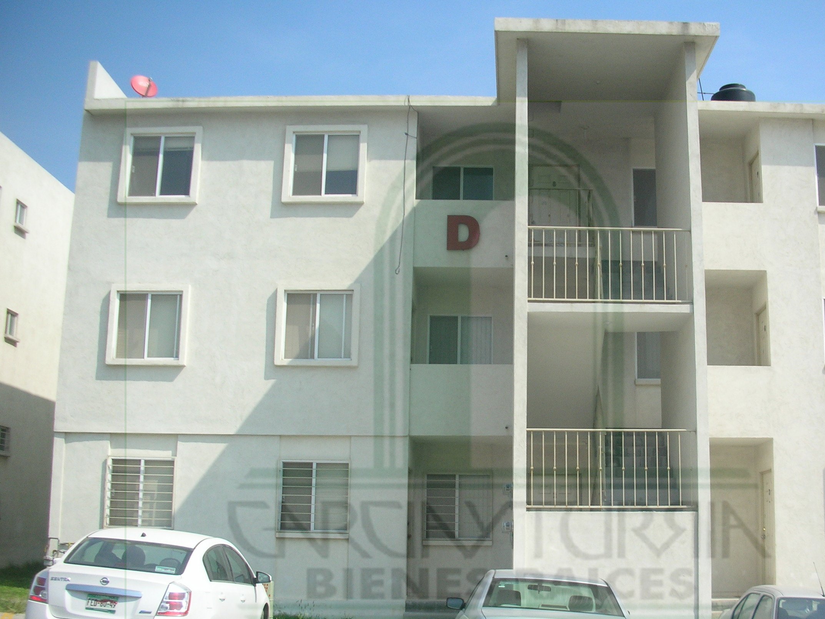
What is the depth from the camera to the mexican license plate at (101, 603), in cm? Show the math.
Edge pixels: (86, 600), (117, 604)
Real size across the view ~ 28.5 cm
Apparent size = sqrt((117 - 86)**2 + (604 - 600)**2) = 31 px
Focal length ~ 1010 px
Distance = focal length * real size / apparent size = 1010 * 28.5 / 31 = 928.5 cm
